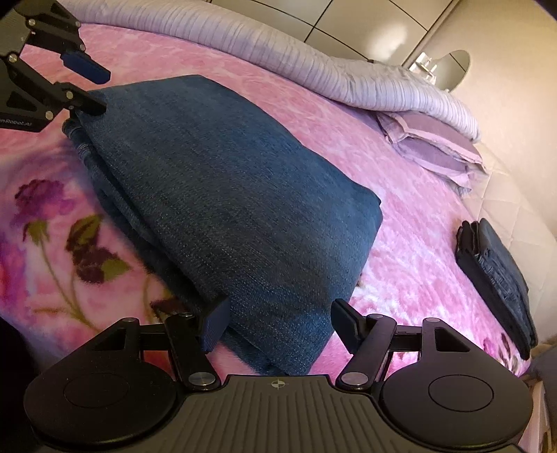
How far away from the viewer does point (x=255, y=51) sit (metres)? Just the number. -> 0.622
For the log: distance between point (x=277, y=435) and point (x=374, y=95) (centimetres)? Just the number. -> 90.1
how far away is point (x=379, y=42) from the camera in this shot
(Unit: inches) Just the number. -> 63.9
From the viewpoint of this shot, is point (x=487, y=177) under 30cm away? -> no
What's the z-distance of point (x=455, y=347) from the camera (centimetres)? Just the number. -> 6.7
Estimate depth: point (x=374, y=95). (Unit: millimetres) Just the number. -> 712
